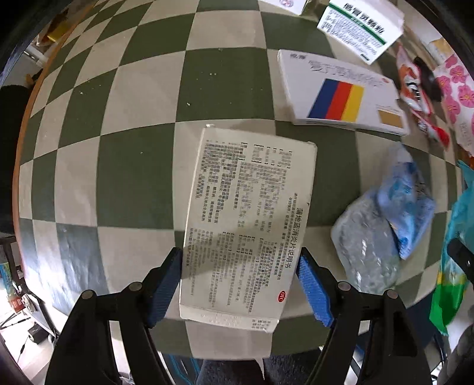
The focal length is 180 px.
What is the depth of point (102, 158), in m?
0.143
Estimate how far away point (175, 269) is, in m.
0.097
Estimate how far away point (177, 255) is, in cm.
10.3
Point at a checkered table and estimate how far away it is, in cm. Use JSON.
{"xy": [133, 184], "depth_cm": 14.7}
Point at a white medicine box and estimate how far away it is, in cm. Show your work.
Pixel: (246, 225)
Opposite edges: (186, 221), (303, 239)
Span in pixels = √((303 - 186)² + (239 - 221)²) = 118 px
True span ≈ 7.4 cm
Depth = focal length × true span / span in pixels = 180 × 7.4 / 118 = 11.3 cm
